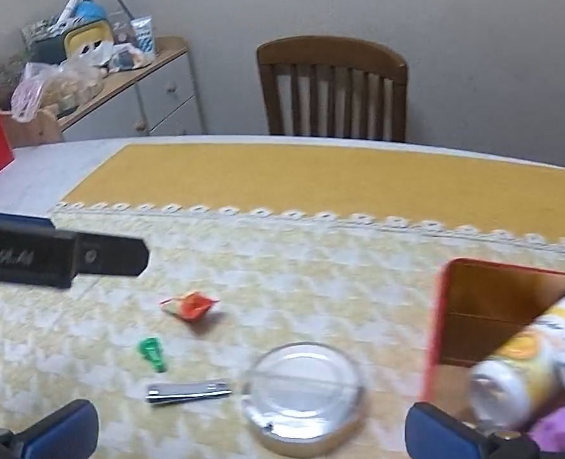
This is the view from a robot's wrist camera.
Give me the difference in range between the cluttered sideboard seen at (x=98, y=71) and the metal nail clipper seen at (x=189, y=392), the first being farther. Round it. approximately 68 cm
Estimate how far the white-and-yellow bottle seen at (x=527, y=358) lies from the metal nail clipper seen at (x=189, y=392) in the physical scene. Round it. approximately 22 cm
Please give distance of the cluttered sideboard seen at (x=98, y=71) from the spot at pixel (x=419, y=263). Round it. approximately 88 cm
